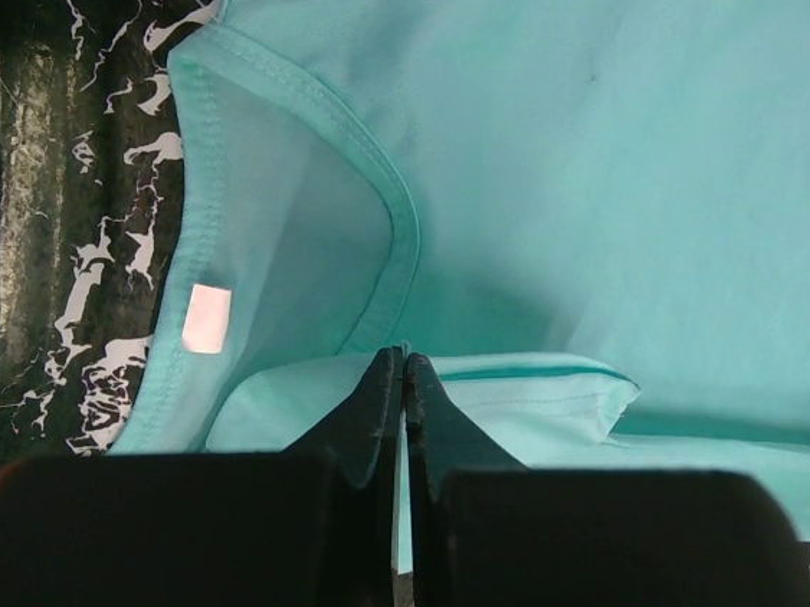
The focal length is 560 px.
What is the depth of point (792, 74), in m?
0.279
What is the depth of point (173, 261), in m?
0.204
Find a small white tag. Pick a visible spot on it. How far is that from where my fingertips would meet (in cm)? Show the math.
Where the fingertips would meet: at (406, 370), depth ≈ 14.9 cm
Small white tag: at (207, 309), depth ≈ 21.3 cm
Forward = object depth - fingertip depth = 21.3 - 14.9 = 6.4 cm
Right of the fingertips ≈ -7.6 cm
Down from the fingertips ≈ -1.4 cm
Straight-line distance = √(forward² + right² + down²) = √(6.4² + (-7.6)² + (-1.4)²) = 10.0 cm
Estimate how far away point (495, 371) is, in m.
0.246
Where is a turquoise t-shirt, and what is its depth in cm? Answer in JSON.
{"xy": [505, 161], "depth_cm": 23.8}
